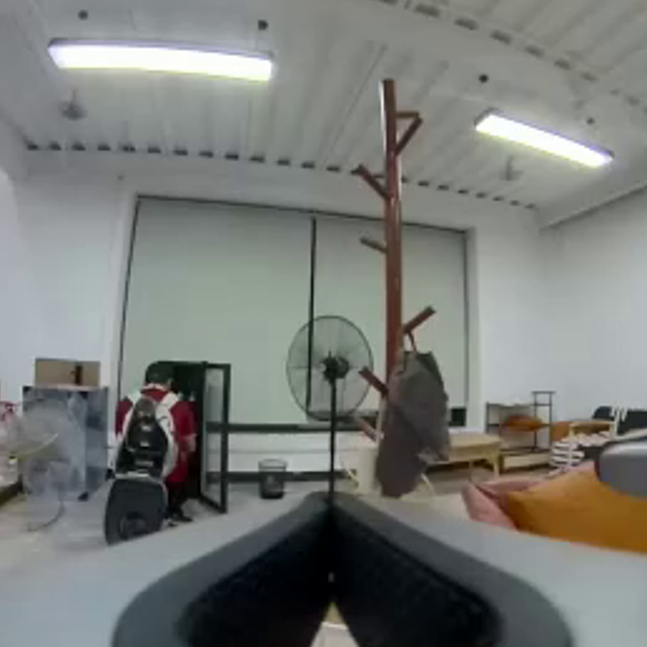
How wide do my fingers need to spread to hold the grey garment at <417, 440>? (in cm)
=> roughly 10.5 centimetres
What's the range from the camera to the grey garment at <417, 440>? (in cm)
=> roughly 61.1 centimetres
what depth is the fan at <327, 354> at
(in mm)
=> roughly 2772 millimetres
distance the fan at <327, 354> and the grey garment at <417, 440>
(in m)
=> roughly 2.165 metres
